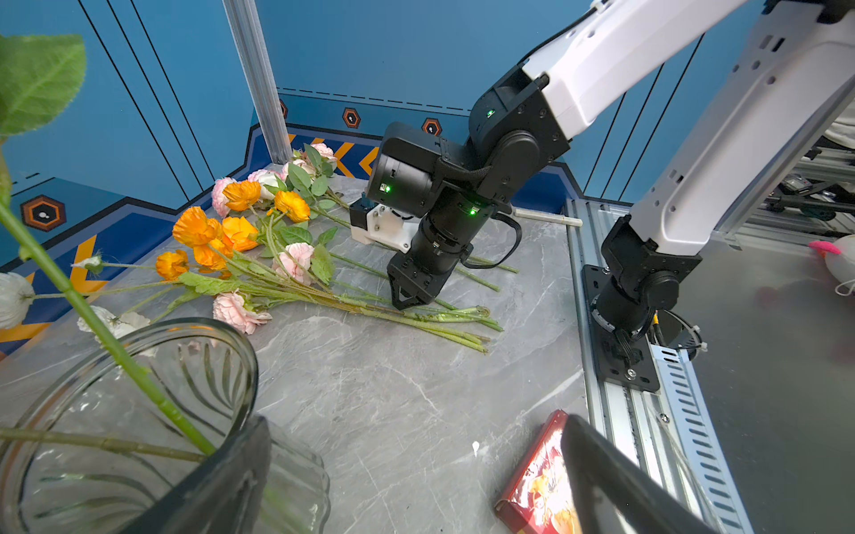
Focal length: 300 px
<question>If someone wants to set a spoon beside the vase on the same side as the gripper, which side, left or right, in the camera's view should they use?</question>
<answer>right</answer>
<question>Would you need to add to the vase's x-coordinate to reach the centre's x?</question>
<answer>yes</answer>
